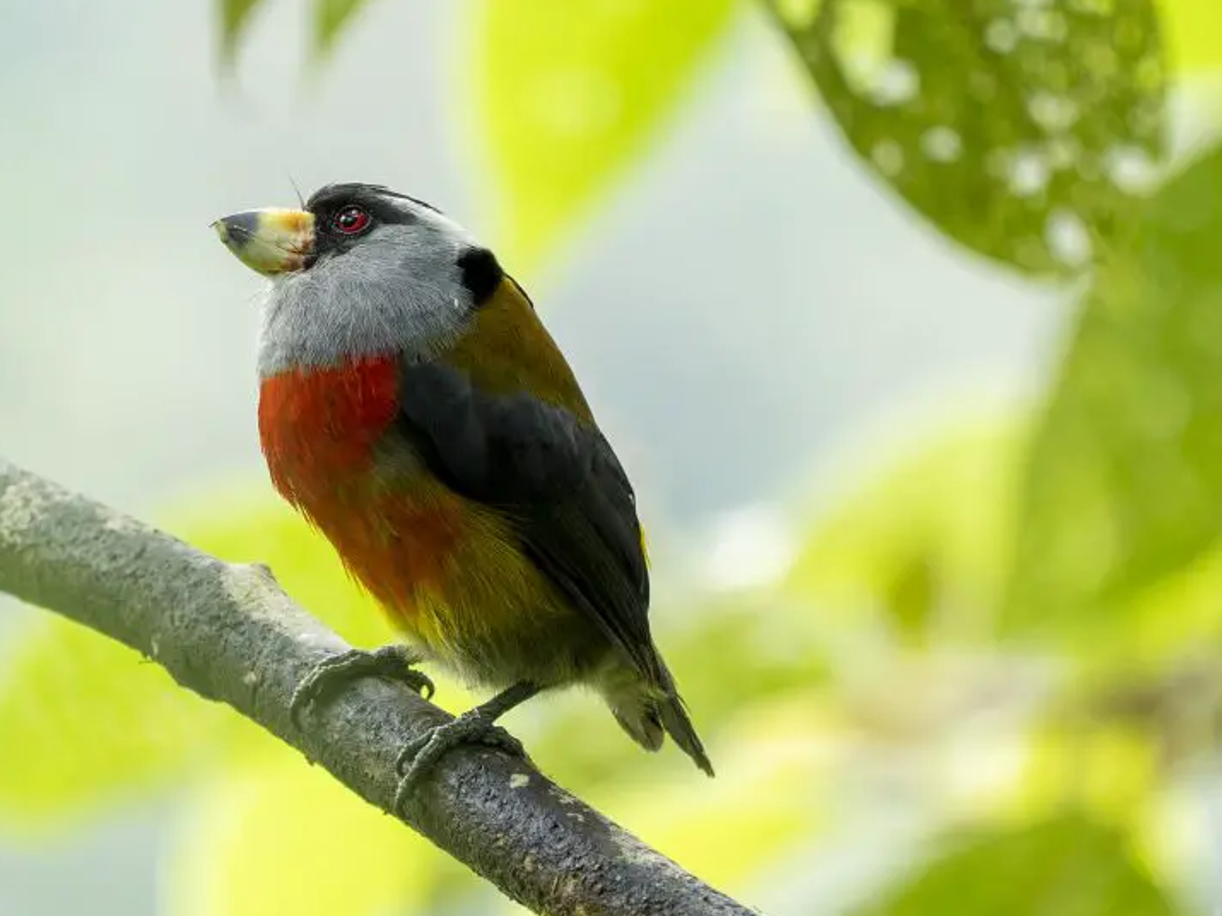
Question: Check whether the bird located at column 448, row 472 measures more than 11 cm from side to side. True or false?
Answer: False

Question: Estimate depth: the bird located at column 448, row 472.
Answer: Approx. 69.7 cm

